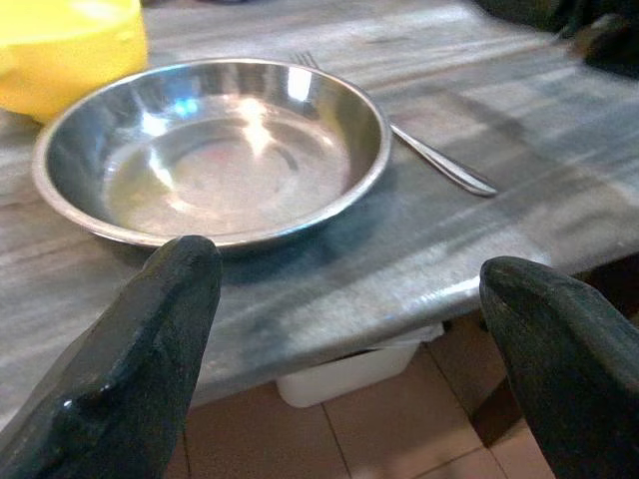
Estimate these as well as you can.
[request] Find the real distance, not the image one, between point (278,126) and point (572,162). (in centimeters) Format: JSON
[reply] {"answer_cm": 17.1}
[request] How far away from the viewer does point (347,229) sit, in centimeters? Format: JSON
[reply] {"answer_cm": 18.8}
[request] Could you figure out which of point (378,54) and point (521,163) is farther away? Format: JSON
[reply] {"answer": "point (378,54)"}
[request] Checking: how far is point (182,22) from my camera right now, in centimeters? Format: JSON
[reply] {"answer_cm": 37.4}
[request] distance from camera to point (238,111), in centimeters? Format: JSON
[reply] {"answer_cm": 23.9}
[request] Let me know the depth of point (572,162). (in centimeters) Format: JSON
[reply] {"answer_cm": 23.2}
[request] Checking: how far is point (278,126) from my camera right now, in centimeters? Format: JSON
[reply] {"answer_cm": 23.5}
